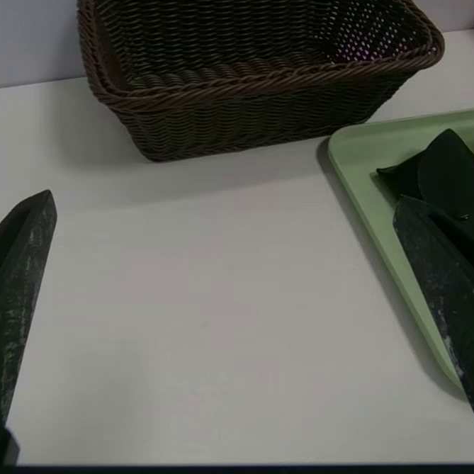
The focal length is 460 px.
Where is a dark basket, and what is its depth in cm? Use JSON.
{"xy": [246, 54], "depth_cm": 52.3}
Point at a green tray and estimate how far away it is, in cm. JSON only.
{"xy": [373, 145], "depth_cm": 43.6}
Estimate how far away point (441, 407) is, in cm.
28.7
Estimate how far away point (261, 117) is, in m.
0.398
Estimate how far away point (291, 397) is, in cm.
29.5
